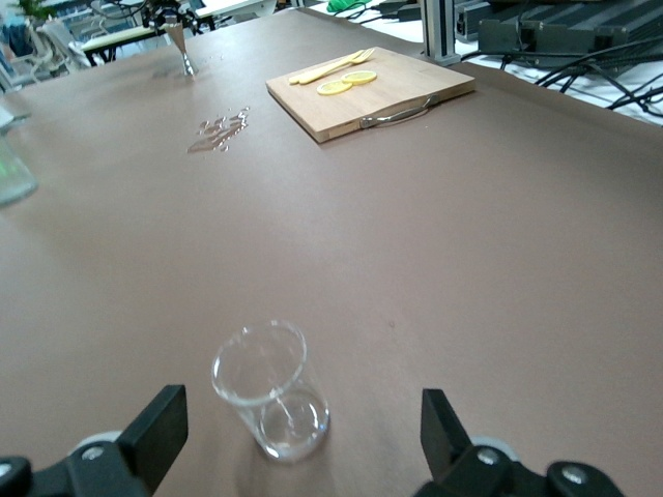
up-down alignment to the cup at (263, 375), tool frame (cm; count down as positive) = 3.1
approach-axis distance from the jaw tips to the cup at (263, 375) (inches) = 3.5
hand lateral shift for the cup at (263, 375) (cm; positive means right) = -3.3
